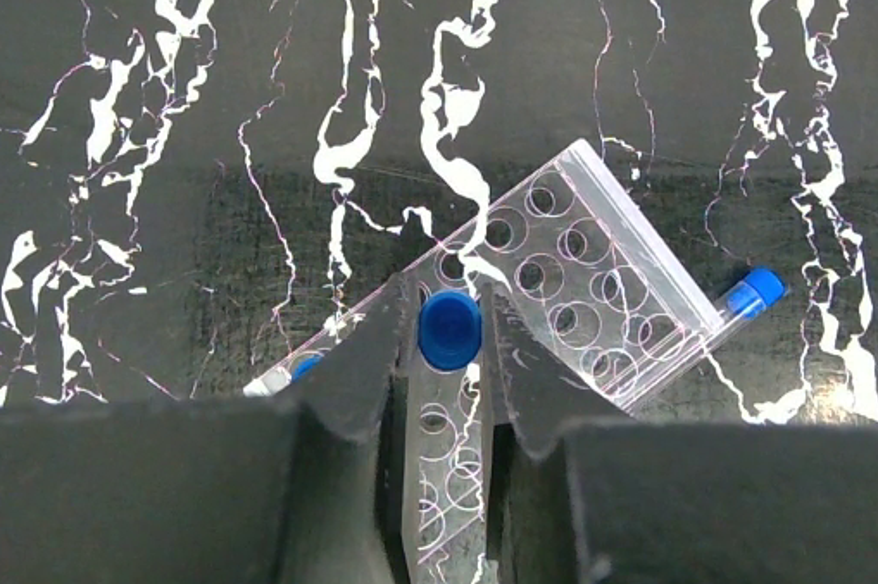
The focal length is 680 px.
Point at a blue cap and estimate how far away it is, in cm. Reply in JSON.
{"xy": [451, 328], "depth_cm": 12.3}
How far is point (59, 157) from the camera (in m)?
0.245
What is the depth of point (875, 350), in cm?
24.6
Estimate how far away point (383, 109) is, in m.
0.250
